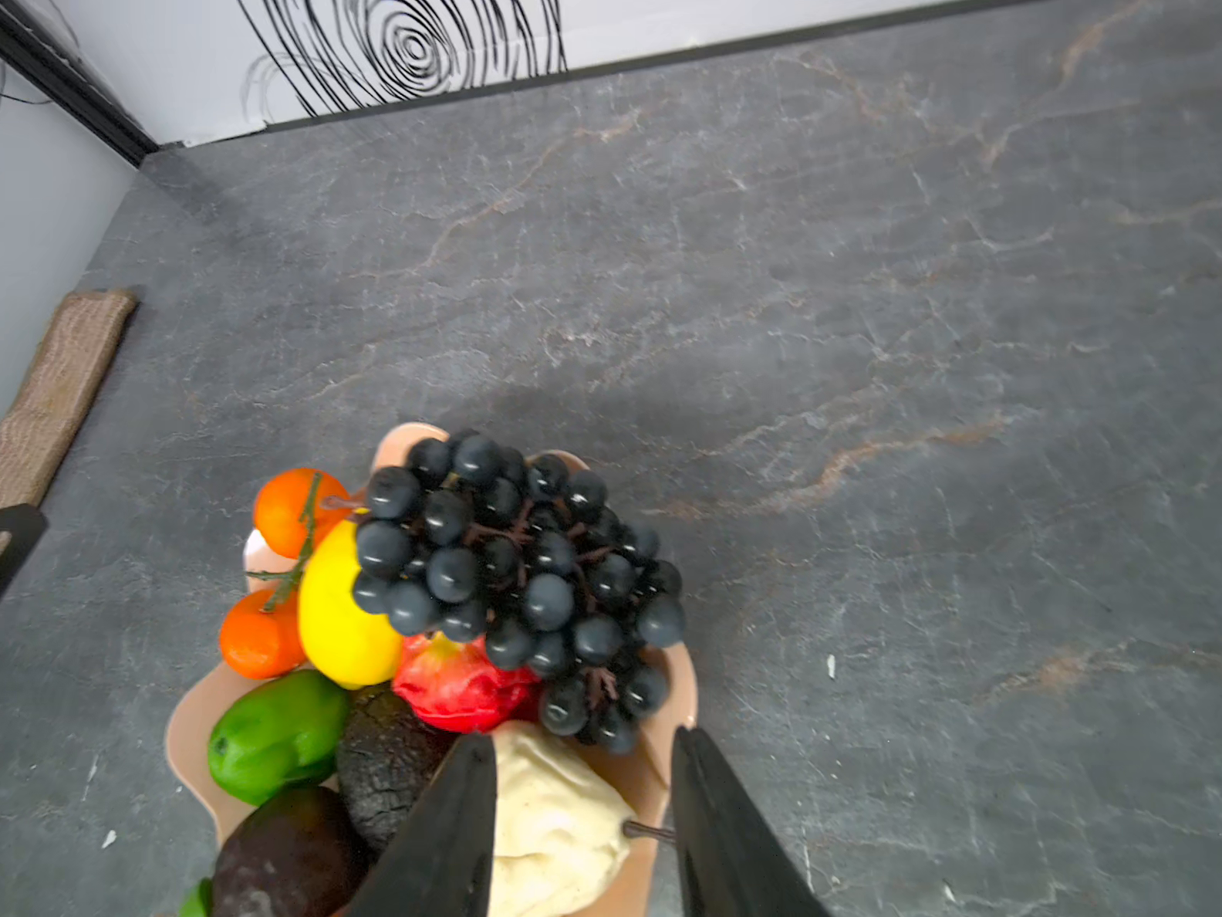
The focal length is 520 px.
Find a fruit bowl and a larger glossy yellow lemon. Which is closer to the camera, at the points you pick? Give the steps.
Fruit bowl: pixel (635, 773), depth ≈ 19.7 cm
Larger glossy yellow lemon: pixel (352, 644), depth ≈ 23.5 cm
Compare the depths: 19.7 < 23.5
Closer: fruit bowl
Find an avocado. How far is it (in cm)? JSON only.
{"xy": [389, 756], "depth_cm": 22.3}
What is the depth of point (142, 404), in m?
0.46
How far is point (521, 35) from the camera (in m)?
0.45
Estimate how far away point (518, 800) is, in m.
0.18
